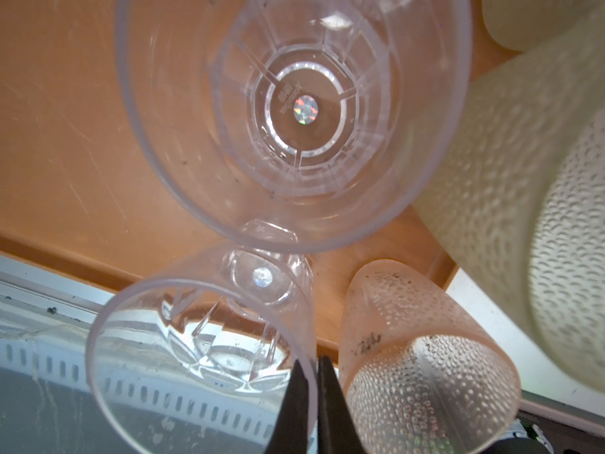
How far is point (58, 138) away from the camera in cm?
15.8

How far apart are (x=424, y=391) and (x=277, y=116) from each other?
152 millimetres

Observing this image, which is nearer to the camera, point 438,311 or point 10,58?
point 438,311

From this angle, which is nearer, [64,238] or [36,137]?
[36,137]

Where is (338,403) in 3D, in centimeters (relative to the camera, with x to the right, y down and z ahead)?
(1.0, 4.6, 7.0)

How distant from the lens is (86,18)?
0.452 feet

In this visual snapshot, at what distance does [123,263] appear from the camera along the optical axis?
18.3 centimetres

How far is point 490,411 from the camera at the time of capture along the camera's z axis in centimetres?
10.5

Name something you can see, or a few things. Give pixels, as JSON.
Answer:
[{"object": "clear faceted glass", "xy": [203, 341]}, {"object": "pink dotted glass", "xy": [424, 354]}]

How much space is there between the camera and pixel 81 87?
0.487 feet

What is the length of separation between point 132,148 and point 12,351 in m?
0.202

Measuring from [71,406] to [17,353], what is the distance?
0.061 meters

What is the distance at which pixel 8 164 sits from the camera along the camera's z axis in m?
0.165

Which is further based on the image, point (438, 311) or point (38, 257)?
point (38, 257)

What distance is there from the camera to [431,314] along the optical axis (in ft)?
0.331

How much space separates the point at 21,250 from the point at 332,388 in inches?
9.10

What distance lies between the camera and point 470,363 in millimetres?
109

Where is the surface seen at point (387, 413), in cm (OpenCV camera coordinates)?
(3.8, 7.8, 11.3)
